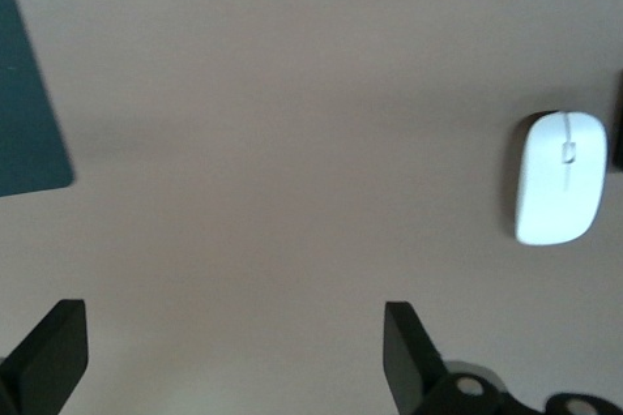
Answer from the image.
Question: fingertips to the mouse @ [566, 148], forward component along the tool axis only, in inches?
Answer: 8.1 in.

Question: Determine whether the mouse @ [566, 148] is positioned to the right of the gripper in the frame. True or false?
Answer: True.

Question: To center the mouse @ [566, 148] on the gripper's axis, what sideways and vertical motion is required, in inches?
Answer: Right: 9.0 in, up: 1.4 in.

